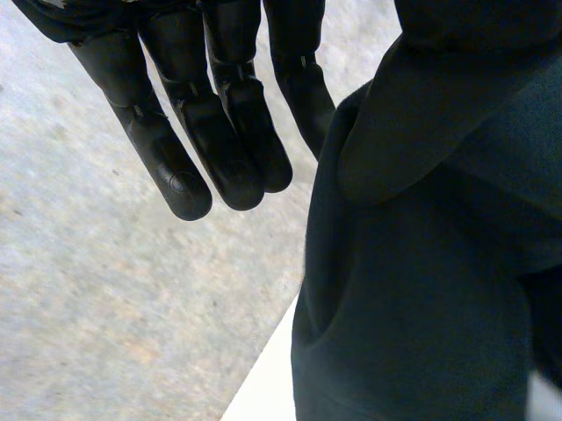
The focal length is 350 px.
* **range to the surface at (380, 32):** 633 millimeters
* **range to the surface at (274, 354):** 475 millimeters
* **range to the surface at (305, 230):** 552 millimeters
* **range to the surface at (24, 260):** 424 millimeters
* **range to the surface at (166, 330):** 472 millimeters
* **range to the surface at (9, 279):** 417 millimeters
